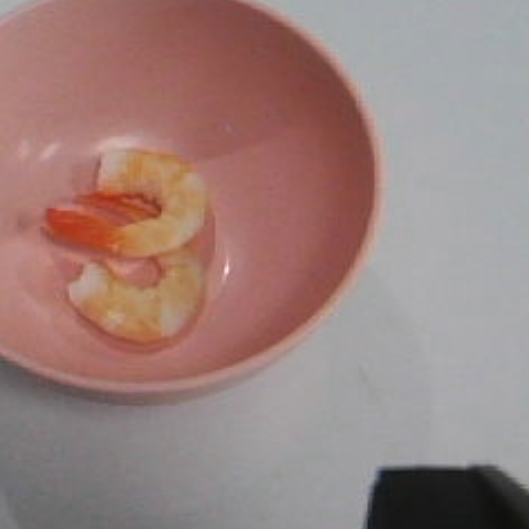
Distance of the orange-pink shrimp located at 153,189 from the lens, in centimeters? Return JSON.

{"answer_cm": 35.3}

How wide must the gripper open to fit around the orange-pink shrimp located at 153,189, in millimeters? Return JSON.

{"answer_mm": 42}

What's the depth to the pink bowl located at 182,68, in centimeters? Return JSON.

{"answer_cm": 35.1}

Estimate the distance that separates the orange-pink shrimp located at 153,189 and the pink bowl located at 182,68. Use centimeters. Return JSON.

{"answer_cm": 3.9}

